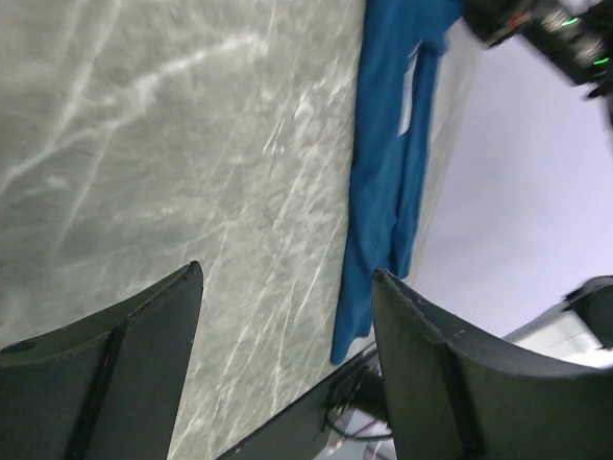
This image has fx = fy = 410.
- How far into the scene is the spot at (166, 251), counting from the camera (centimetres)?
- roughly 21.9cm
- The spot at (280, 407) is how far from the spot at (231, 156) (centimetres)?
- roughly 28.5cm
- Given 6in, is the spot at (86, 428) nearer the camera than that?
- yep
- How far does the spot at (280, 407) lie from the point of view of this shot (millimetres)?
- roughly 418mm
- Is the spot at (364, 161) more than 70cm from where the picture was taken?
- nope
